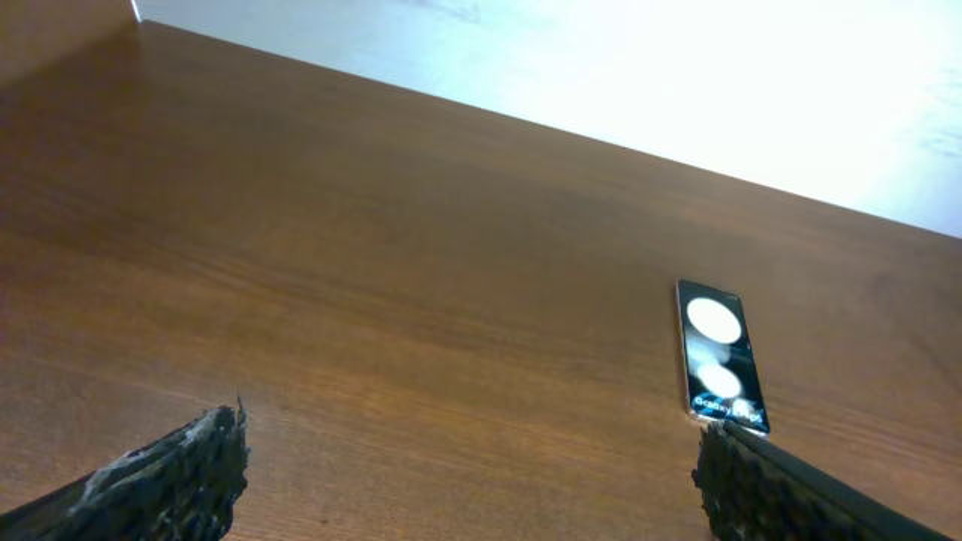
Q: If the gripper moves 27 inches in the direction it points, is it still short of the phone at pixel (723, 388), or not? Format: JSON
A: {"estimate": false}
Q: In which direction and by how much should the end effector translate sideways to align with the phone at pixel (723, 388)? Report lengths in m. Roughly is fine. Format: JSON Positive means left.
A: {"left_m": -0.21}
